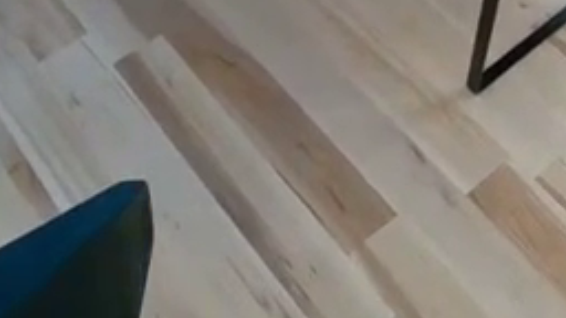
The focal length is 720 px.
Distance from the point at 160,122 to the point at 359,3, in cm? 17.9 cm
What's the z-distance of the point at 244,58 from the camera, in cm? 54.7 cm
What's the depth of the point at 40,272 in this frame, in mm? 78 mm
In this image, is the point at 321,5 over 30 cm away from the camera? Yes
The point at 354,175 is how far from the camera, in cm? 49.7 cm
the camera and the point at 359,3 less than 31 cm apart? No
